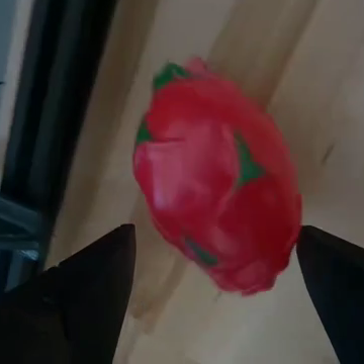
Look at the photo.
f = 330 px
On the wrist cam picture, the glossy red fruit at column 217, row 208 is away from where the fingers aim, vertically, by 19 mm up.
